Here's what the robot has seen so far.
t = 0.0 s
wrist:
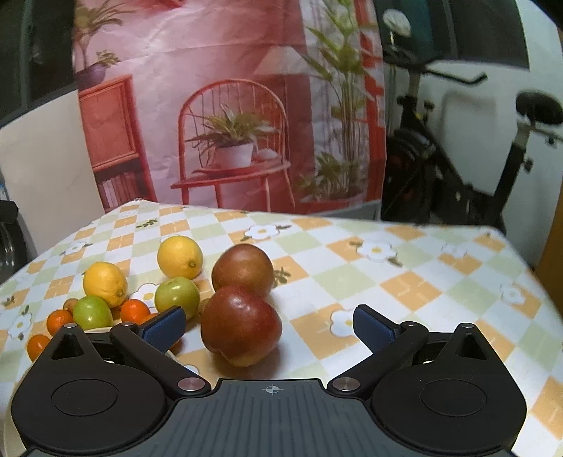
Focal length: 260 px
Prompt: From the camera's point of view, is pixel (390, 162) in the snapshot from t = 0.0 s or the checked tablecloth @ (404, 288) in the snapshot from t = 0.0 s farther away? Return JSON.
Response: {"result": "pixel (390, 162) in the snapshot from t = 0.0 s"}

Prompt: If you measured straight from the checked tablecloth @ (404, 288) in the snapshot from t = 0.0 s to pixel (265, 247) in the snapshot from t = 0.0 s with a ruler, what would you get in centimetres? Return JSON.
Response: {"result_cm": 19.9}

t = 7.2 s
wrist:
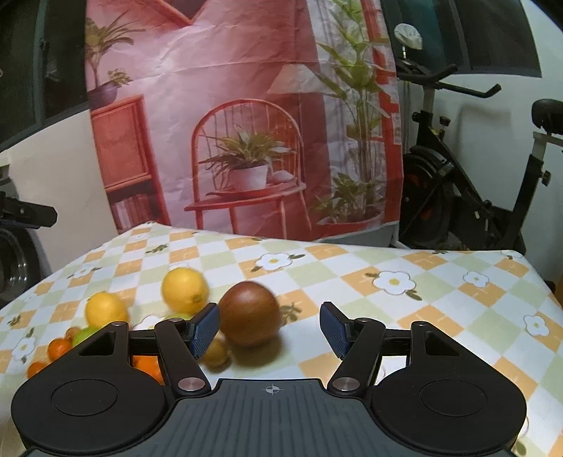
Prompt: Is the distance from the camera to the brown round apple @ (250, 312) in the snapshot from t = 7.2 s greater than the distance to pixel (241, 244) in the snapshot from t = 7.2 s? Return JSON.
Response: {"result": false}

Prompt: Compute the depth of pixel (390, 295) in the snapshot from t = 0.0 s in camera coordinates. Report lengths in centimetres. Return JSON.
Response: {"result_cm": 25.7}

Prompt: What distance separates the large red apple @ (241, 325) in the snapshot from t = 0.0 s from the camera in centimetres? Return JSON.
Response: {"result_cm": 17.5}

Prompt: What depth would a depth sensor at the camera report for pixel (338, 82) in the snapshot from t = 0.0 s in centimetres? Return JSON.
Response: {"result_cm": 91.7}

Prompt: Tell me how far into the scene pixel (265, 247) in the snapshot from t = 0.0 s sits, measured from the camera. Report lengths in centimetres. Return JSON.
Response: {"result_cm": 37.8}

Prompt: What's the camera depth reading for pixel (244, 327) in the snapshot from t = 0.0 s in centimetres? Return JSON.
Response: {"result_cm": 17.5}

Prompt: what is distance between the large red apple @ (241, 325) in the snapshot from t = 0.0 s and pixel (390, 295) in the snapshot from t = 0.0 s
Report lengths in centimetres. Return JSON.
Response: {"result_cm": 17.0}

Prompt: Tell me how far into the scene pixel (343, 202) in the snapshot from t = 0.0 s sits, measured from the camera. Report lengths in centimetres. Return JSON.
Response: {"result_cm": 118.0}

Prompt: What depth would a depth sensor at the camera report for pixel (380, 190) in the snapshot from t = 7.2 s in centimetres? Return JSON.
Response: {"result_cm": 110.8}

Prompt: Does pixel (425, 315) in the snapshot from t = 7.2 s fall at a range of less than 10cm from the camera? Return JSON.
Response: {"result": false}

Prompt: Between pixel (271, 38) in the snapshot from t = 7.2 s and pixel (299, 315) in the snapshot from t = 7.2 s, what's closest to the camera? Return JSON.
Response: {"result": "pixel (299, 315) in the snapshot from t = 7.2 s"}

